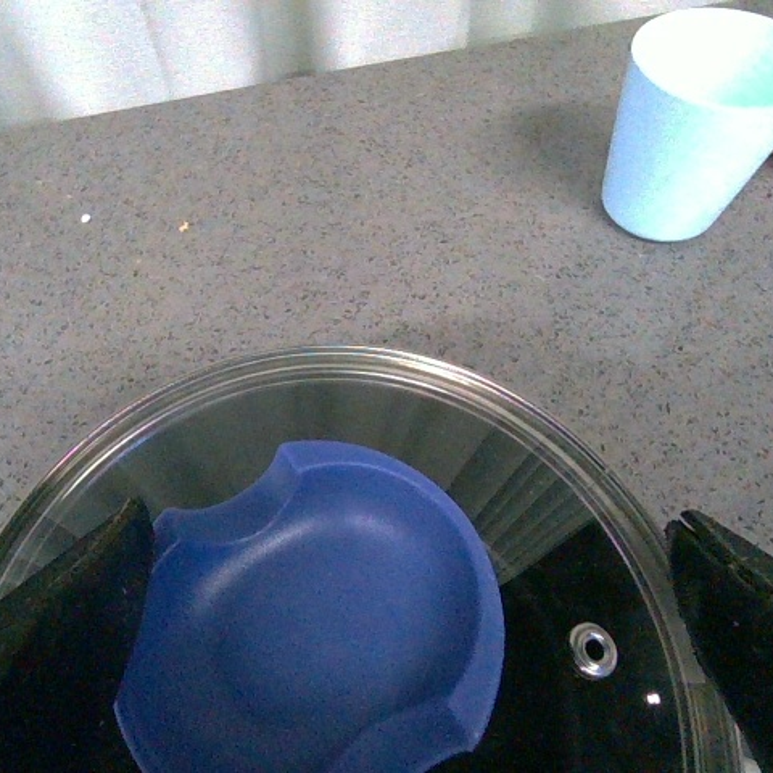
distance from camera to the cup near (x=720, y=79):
29.4 centimeters
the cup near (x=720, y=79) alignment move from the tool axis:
16.6 centimeters right, 4.9 centimeters up
